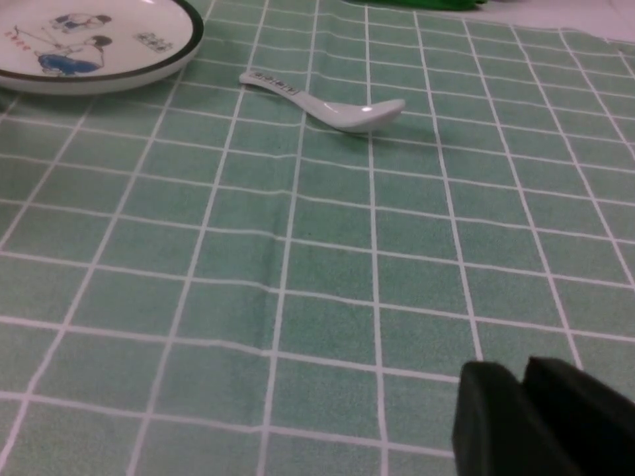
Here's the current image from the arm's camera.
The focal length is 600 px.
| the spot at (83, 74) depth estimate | 0.422 meters |
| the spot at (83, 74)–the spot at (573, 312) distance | 0.353 meters |
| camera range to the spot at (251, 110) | 0.432 meters |
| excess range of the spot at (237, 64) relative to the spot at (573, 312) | 0.155 meters |
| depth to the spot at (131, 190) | 0.348 meters |
